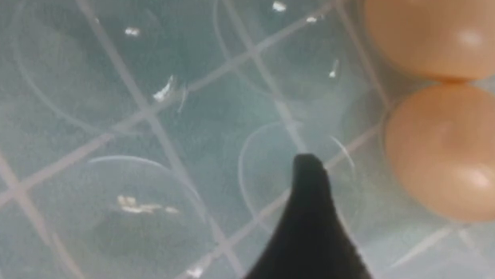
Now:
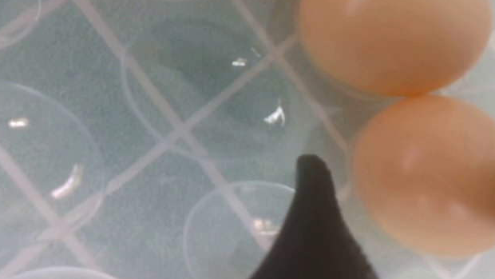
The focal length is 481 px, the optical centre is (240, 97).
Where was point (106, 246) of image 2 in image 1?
[180, 137]
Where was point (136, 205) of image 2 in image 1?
[208, 107]
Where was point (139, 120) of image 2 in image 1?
[218, 36]
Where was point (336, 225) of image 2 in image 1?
on the gripper
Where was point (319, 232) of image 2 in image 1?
on the gripper
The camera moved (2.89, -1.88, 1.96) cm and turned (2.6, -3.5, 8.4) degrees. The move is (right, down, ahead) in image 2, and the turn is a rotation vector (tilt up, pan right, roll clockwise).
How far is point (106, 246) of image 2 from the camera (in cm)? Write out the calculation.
Same point in image 1: (180, 137)
Lens distortion: small
With the camera's turn undone = (180, 137) rotated by (-2.6, 3.5, -8.4) degrees = (217, 165)
Shift in x = 217 - 106 = 111 px
Pixels from centre = 217 - 240 = -23 px
Depth = (focal length * move right - pixels from centre * move ahead) / shift = (481 * 2.89 - (-23) * 1.96) / 111 = (1390.09 - (-45.08)) / 111 = 1435.17 / 111 = 12.9 cm
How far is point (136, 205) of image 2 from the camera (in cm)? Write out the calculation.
Same point in image 1: (208, 107)
Lens distortion: small
With the camera's turn undone = (208, 107) rotated by (-2.6, 3.5, -8.4) degrees = (241, 131)
Shift in x = 241 - 136 = 105 px
Pixels from centre = 241 - 240 = 1 px
Depth = (focal length * move right - pixels from centre * move ahead) / shift = (481 * 2.89 - 1 * 1.96) / 105 = (1390.09 - 1.96) / 105 = 1388.13 / 105 = 13.2 cm
